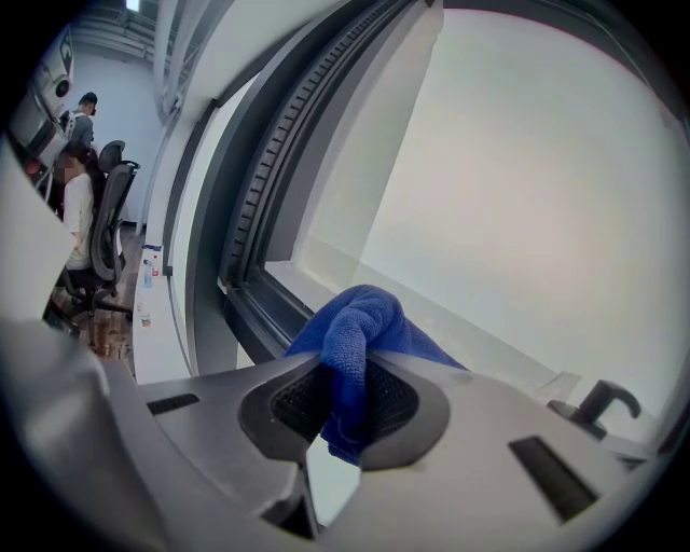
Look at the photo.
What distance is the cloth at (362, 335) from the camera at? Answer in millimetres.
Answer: 89 mm.
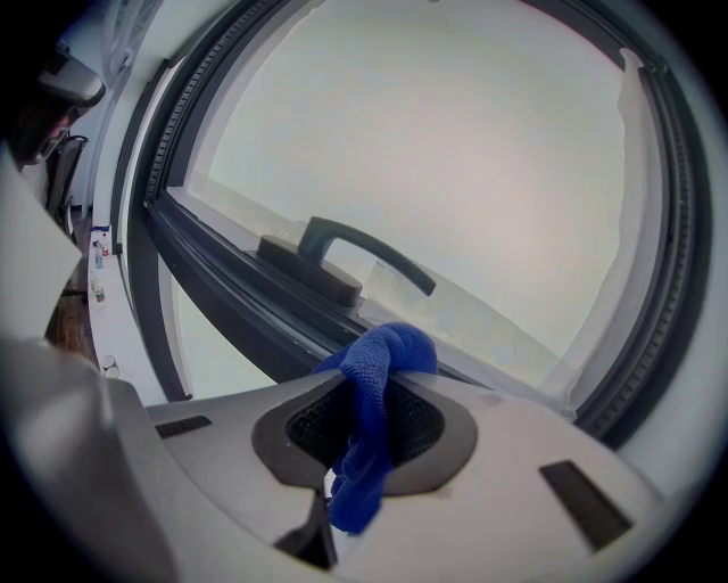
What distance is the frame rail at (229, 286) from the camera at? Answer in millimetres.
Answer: 128 mm.
